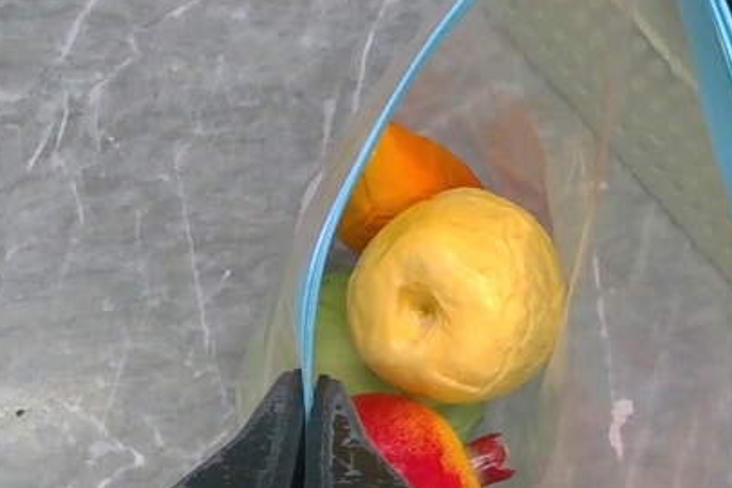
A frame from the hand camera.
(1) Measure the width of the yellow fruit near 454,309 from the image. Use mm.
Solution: 66
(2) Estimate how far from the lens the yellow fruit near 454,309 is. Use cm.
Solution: 23.3
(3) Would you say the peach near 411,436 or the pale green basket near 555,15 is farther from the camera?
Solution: pale green basket
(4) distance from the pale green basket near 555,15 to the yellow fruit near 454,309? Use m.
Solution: 0.236
